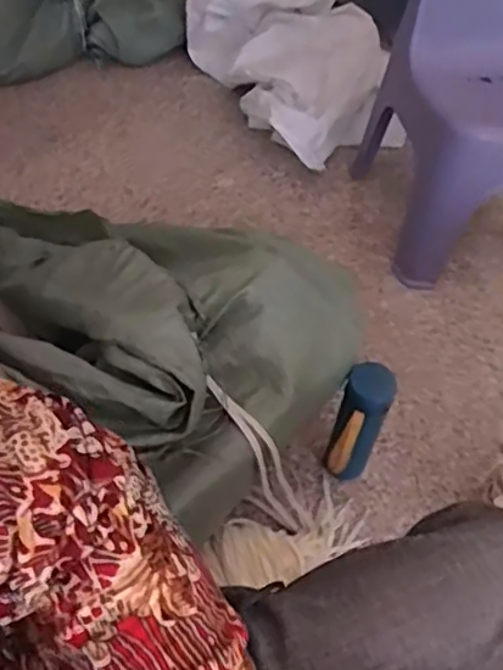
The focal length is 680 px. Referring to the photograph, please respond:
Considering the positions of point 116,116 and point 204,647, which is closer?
point 204,647

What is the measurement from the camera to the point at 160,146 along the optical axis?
4.613ft

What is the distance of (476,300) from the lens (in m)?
1.22

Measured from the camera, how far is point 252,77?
1466 millimetres

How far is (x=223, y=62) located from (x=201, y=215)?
0.39 m

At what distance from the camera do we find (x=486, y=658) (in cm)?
44.2

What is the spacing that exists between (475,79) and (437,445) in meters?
0.63

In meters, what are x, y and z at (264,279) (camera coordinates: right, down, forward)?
(0.016, -0.064, 0.788)

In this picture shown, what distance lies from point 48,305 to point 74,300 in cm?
3.9

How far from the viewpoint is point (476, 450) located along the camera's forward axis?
105.7 cm

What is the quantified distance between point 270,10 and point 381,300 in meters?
0.69

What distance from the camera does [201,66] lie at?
1459 mm

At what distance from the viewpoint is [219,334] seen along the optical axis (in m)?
0.77

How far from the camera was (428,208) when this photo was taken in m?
1.18

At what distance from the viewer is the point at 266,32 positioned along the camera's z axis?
144.3cm

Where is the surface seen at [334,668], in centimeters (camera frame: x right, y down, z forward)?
(5.2, 20.9, 43.5)

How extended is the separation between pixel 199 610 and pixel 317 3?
1.43 meters

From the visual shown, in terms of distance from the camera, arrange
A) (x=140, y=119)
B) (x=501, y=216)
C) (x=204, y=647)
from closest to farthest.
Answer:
1. (x=204, y=647)
2. (x=501, y=216)
3. (x=140, y=119)

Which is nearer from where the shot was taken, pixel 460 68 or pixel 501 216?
pixel 460 68

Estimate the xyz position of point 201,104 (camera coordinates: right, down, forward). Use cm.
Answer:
(-10.7, -49.5, 145.5)

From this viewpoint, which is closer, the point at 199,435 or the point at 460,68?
the point at 199,435

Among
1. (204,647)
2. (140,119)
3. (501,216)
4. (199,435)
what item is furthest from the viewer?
(140,119)

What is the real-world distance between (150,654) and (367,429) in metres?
0.62
